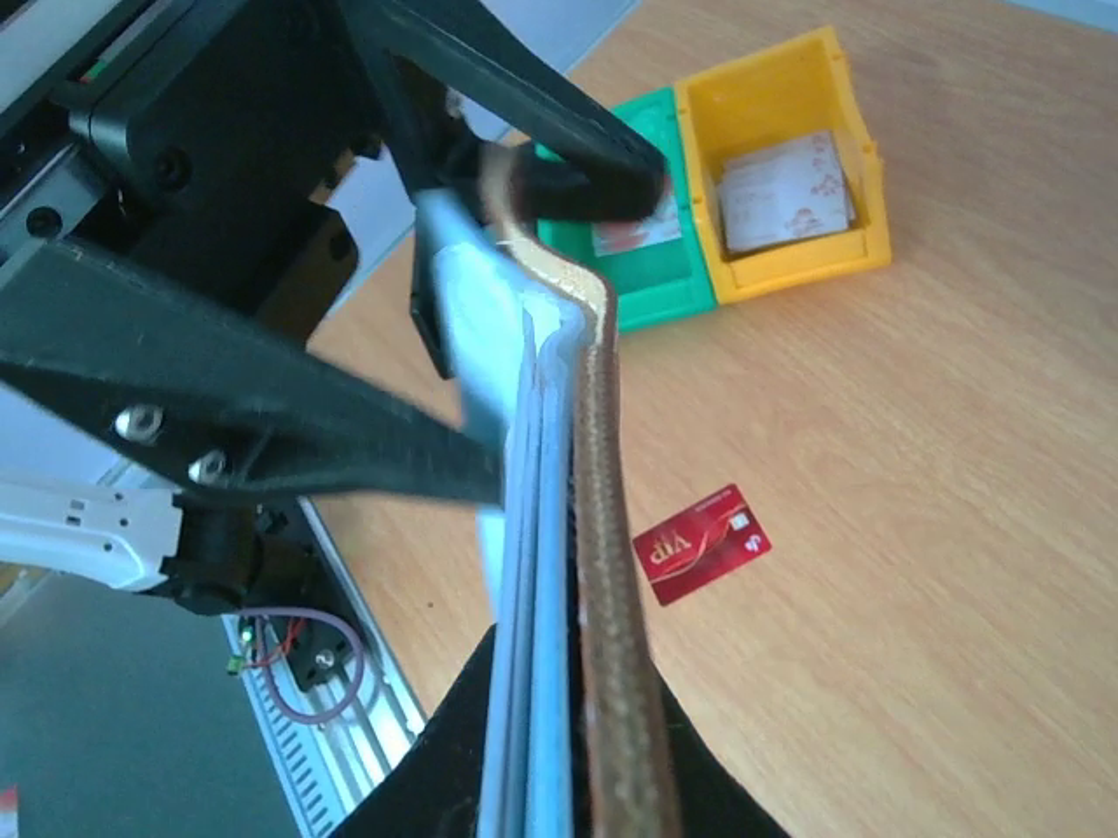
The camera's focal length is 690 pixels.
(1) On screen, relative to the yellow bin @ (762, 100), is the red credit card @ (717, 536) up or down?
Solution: Down
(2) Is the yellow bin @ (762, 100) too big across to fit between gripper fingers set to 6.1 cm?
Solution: Yes
